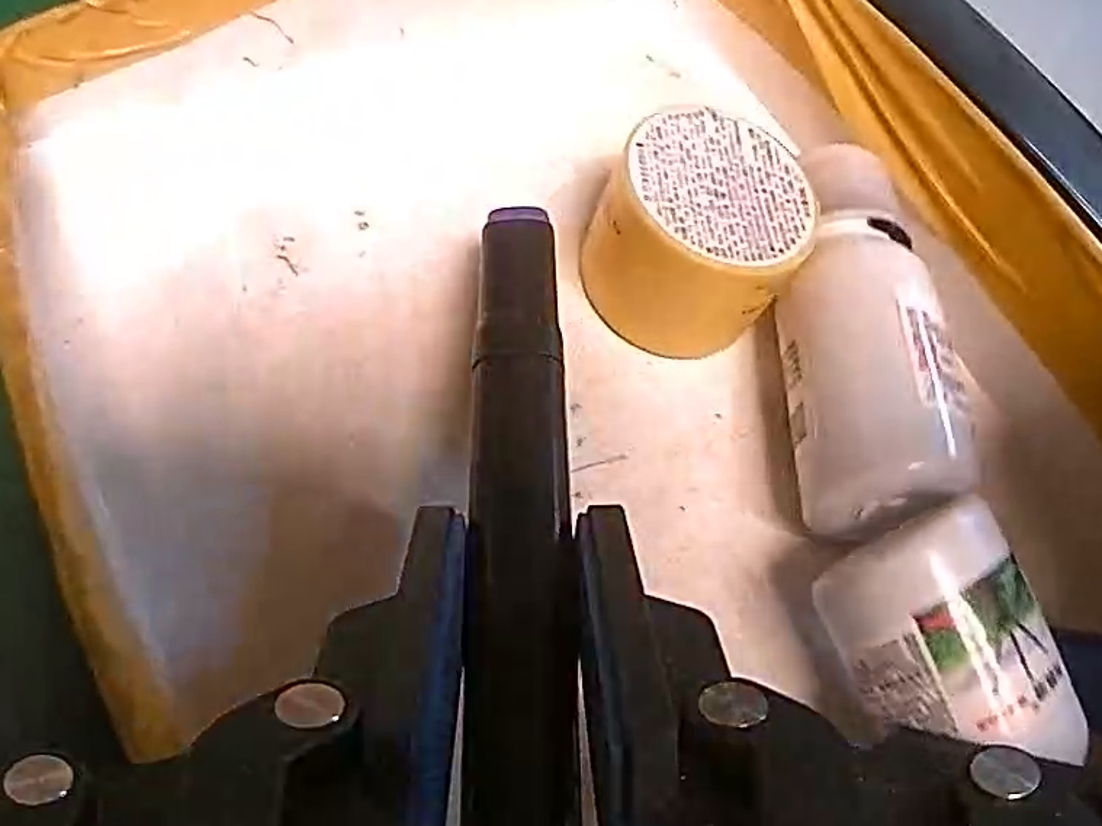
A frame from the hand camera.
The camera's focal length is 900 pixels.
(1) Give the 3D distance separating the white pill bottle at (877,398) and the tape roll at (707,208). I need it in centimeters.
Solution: 4.7
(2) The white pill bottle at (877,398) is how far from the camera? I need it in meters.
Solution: 0.152
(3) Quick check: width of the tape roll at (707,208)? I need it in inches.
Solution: 1.5
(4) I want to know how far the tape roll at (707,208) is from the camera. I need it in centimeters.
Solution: 16.2
